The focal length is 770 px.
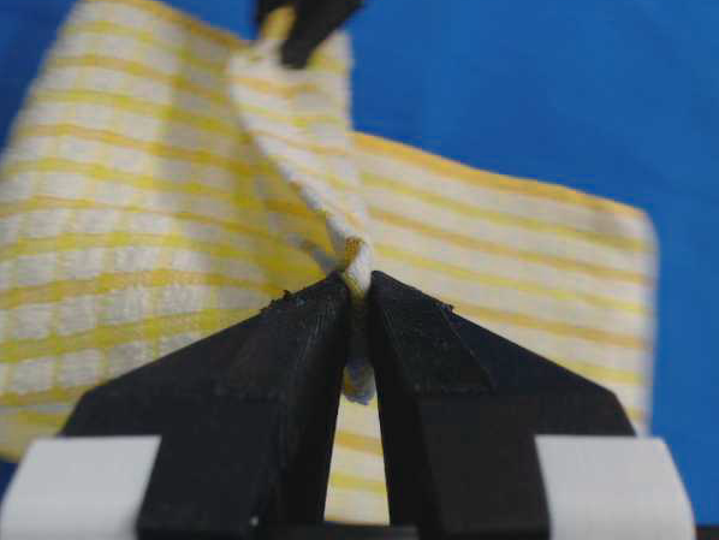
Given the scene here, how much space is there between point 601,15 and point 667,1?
0.128 feet

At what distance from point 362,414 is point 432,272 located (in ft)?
0.197

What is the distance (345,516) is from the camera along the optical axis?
21.5cm

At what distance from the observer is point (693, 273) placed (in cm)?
29.1

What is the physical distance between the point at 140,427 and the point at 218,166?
164 mm

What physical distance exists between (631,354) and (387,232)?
3.76 inches

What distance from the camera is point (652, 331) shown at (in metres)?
0.276

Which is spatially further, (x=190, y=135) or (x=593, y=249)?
(x=593, y=249)

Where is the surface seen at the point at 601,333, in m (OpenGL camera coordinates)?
(0.085, -0.022, -0.269)

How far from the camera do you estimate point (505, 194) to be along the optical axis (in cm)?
28.6

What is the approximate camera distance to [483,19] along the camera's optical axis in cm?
32.1

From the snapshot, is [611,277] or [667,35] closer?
[611,277]

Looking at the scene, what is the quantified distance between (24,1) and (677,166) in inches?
10.22

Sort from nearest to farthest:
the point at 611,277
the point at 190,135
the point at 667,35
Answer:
1. the point at 190,135
2. the point at 611,277
3. the point at 667,35

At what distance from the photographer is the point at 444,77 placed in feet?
0.994

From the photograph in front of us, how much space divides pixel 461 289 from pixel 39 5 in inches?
7.22

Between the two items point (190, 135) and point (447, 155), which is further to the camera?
point (447, 155)

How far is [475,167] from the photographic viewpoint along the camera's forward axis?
0.288 meters

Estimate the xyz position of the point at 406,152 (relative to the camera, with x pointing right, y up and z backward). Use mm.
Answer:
(17, 43, -282)

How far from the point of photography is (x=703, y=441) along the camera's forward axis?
26.1 cm

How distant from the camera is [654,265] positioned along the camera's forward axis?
0.288m

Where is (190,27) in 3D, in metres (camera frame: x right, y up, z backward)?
(-0.055, 0.079, -0.248)

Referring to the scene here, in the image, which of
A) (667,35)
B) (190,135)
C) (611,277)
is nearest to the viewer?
(190,135)
